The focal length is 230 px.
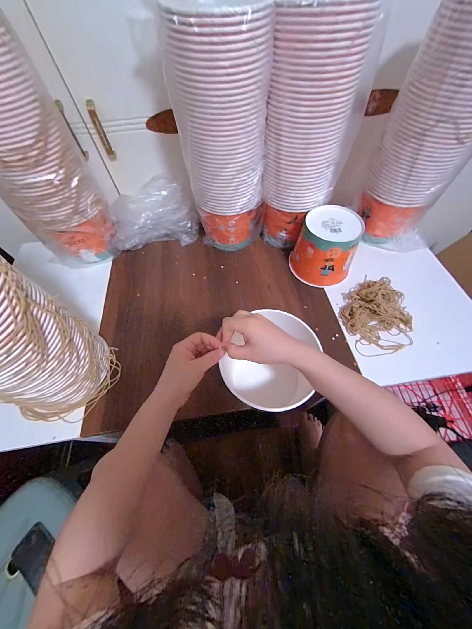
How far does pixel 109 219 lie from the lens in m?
0.62

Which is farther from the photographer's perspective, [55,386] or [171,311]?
[171,311]

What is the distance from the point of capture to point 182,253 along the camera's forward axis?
0.67 metres

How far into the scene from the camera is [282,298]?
57.4 centimetres

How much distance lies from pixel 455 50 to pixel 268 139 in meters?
0.30

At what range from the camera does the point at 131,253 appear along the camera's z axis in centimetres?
67.1

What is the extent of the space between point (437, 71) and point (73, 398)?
85.9cm

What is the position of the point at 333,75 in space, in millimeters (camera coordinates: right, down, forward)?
(154, -379, 355)

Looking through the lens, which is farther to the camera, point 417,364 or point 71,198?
point 417,364

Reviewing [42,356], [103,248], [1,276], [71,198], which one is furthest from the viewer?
[103,248]

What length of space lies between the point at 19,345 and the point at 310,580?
575 millimetres

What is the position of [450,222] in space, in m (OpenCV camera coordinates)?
(0.932, -0.402, 0.978)

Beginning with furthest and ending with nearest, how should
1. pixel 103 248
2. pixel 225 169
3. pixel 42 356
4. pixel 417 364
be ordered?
pixel 417 364 → pixel 103 248 → pixel 225 169 → pixel 42 356

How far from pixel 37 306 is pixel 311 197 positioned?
0.57m

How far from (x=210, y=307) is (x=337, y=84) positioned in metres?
0.47

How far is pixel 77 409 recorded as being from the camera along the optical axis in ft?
1.51

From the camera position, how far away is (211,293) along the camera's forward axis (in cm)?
59.2

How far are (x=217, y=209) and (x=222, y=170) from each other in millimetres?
92

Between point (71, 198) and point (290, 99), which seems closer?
point (290, 99)

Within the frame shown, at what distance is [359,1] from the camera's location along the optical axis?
11.75 inches

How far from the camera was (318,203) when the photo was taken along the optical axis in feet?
1.81

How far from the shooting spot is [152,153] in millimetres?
580

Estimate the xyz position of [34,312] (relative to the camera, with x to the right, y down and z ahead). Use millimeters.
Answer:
(-278, -4, 321)
